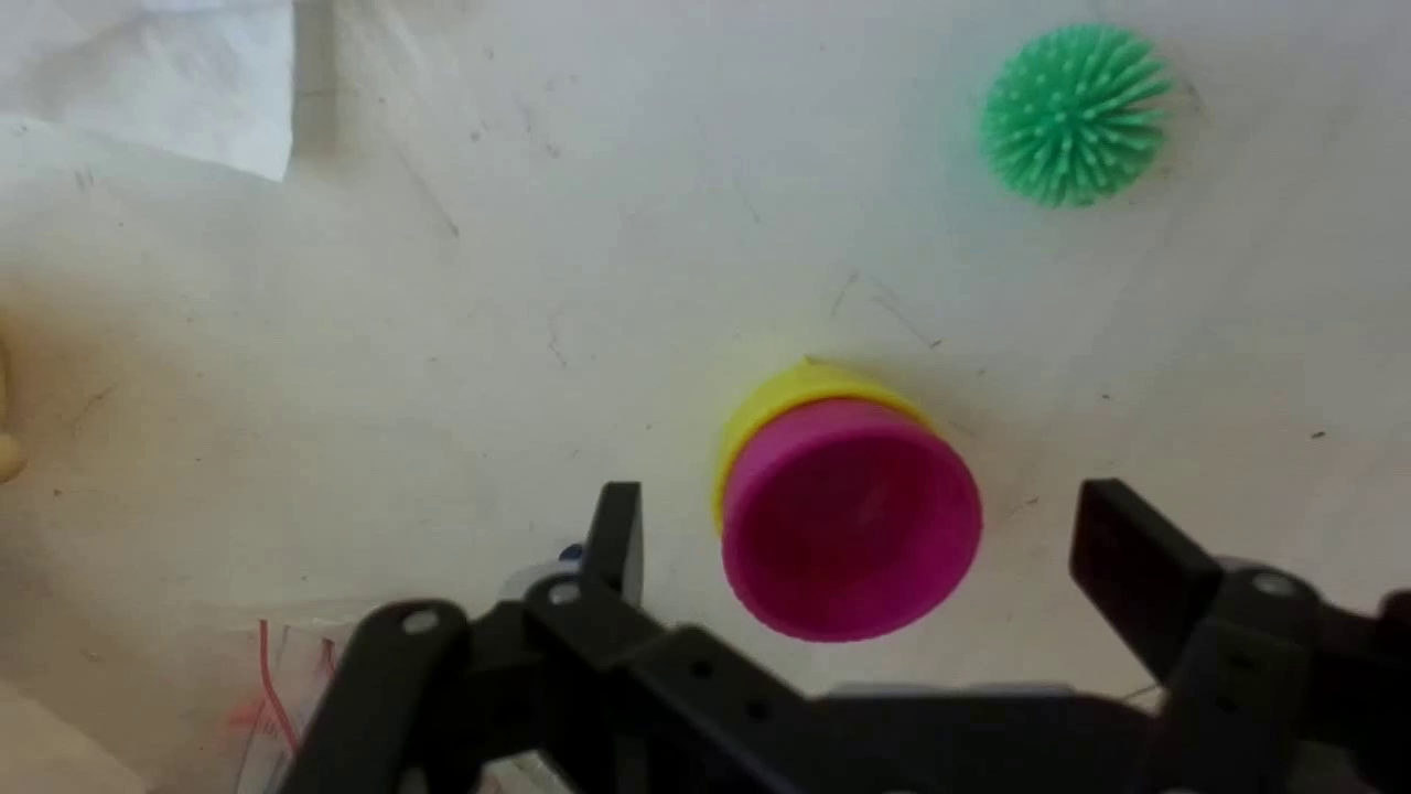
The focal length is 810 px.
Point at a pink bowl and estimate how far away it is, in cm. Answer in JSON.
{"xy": [855, 524], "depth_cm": 21.1}
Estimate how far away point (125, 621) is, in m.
0.237
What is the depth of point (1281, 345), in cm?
23.0
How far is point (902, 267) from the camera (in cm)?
21.0
